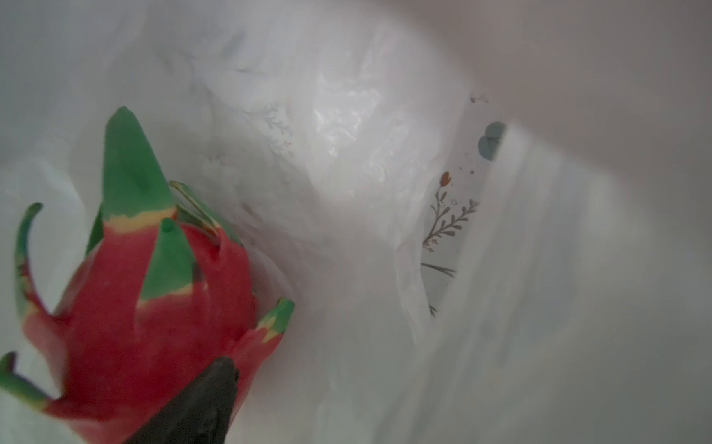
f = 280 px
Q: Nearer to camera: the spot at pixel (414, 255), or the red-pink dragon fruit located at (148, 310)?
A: The red-pink dragon fruit located at (148, 310)
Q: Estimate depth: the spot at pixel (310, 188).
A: 18.0 cm
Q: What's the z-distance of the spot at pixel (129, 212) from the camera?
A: 13.4 cm
